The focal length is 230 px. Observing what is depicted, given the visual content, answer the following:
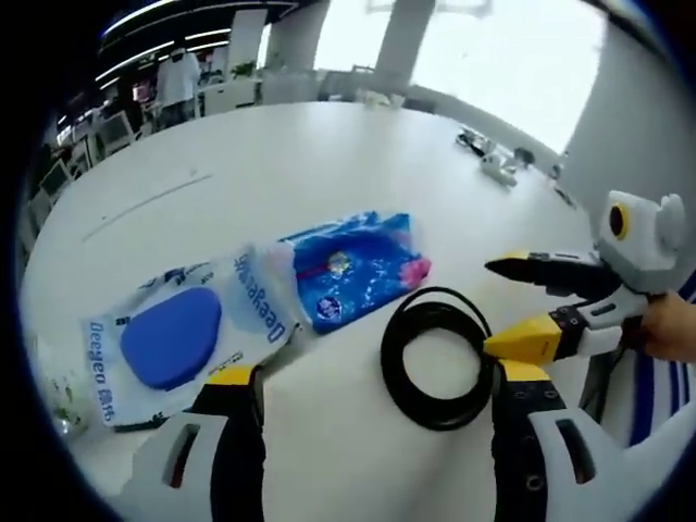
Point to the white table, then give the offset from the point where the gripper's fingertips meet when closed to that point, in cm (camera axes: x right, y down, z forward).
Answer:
(326, 152), offset (-8.2, -27.0, 27.1)

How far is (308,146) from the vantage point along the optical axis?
1.332 feet

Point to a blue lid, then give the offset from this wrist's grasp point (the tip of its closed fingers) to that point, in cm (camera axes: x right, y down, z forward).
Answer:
[179, 337], offset (-14.1, 0.2, -0.1)

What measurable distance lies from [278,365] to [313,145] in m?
0.422

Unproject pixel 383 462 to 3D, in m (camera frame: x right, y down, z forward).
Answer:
(0.008, 0.130, 0.114)

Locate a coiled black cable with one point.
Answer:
[392,370]

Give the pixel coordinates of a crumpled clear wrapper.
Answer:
[60, 397]

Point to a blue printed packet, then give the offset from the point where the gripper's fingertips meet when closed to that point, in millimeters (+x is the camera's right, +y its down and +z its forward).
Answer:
(353, 266), offset (-13, -52, 83)

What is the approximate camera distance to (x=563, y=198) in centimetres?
80.7

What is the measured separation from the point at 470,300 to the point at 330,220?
18.0cm

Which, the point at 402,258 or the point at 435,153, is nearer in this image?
the point at 402,258

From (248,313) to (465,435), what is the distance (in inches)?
7.52

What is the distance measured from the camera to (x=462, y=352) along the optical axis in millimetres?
184

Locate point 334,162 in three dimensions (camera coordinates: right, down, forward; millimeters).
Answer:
(-64, -185, 372)

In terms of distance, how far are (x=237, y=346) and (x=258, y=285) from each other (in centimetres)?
4.8

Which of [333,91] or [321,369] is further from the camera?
[333,91]

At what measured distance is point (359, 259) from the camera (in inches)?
8.37

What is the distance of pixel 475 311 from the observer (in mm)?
208

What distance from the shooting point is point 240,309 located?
0.155 meters

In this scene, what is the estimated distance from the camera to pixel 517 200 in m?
0.486

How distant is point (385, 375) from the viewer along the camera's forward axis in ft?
0.508

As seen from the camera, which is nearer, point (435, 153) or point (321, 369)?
point (321, 369)

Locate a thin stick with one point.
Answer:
[144, 203]
